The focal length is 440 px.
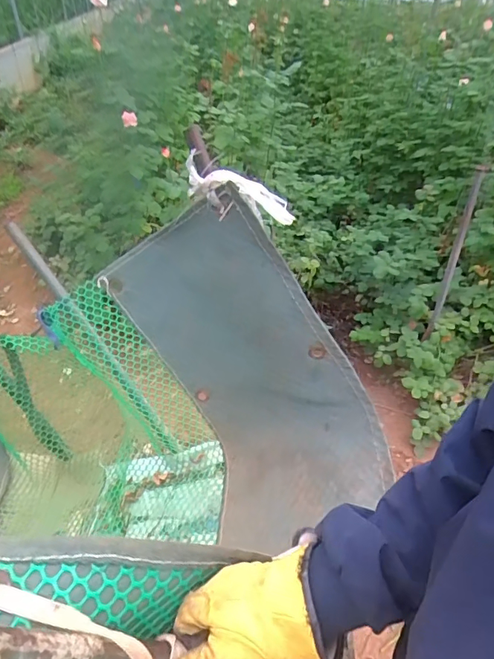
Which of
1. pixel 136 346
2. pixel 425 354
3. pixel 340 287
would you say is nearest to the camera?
pixel 136 346

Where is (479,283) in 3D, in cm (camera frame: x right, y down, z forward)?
(90.2, -17.7, 169.1)

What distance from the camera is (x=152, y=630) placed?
0.398 metres

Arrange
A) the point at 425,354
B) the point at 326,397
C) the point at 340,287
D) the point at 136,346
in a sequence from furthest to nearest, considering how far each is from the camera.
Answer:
the point at 340,287, the point at 425,354, the point at 136,346, the point at 326,397

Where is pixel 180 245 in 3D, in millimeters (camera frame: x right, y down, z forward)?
(-111, -139, 726)

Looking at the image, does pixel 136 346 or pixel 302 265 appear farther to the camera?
pixel 302 265

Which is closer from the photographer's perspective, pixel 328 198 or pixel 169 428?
pixel 169 428

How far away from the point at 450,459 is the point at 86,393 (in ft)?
5.236

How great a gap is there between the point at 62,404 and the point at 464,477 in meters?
1.581

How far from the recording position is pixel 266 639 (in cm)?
35.5

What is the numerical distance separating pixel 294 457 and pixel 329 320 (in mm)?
1386

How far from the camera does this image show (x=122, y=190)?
1.537 meters

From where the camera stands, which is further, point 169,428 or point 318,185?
point 318,185

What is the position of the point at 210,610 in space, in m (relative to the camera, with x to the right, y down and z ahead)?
(-0.032, 0.242, 0.376)

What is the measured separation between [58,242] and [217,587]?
1.982m

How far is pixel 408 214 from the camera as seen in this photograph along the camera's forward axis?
1.657m

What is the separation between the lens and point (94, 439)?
1.620 meters

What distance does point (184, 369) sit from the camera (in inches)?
33.26

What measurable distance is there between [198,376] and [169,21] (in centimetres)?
237.0

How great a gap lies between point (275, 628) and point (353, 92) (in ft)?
8.831

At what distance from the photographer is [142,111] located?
1.663 meters

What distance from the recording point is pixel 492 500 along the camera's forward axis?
0.787 ft

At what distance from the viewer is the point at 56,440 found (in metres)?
1.029
